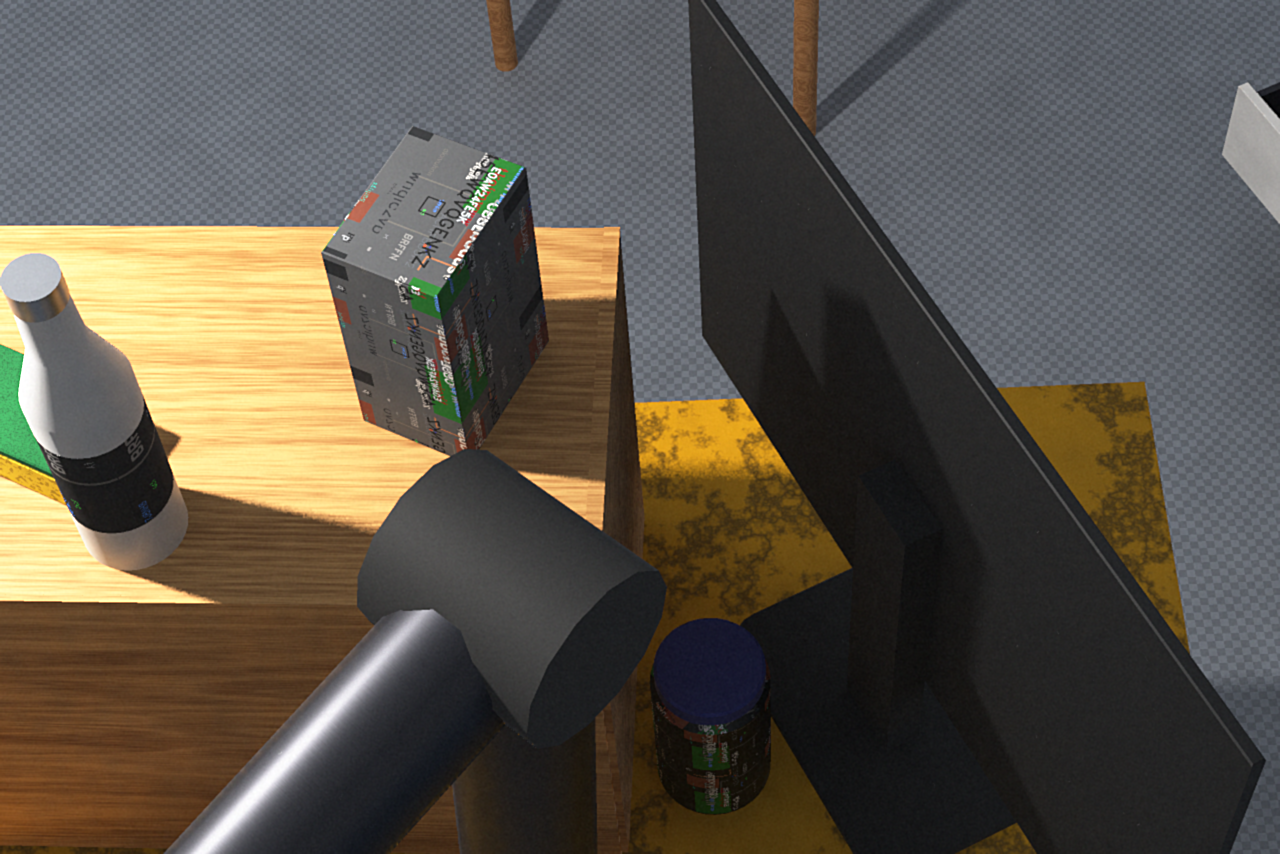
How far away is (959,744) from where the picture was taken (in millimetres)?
1612

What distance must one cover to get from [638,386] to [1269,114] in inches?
28.84

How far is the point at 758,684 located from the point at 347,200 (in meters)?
1.443

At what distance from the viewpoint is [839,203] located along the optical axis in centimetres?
133.2

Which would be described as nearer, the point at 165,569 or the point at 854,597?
the point at 165,569

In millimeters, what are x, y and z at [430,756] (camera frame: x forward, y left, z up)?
(1056, 93, -146)

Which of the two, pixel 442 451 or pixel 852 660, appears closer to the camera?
pixel 442 451

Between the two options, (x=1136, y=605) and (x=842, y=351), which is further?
(x=842, y=351)

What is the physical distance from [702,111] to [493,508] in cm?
49.8

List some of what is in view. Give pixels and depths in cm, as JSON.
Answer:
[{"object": "monitor", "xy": [932, 538], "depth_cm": 139.7}, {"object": "bottle", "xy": [92, 424], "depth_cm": 122.0}]

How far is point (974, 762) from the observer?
160.4 cm

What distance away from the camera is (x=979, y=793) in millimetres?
1591

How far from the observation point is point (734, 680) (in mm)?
1495

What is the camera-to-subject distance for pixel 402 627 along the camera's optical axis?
106.8cm

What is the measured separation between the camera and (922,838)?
62.02 inches

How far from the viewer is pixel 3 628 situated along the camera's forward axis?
53.38 inches

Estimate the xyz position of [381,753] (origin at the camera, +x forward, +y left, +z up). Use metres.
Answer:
(1.047, 0.114, -0.143)

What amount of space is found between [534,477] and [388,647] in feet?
1.005
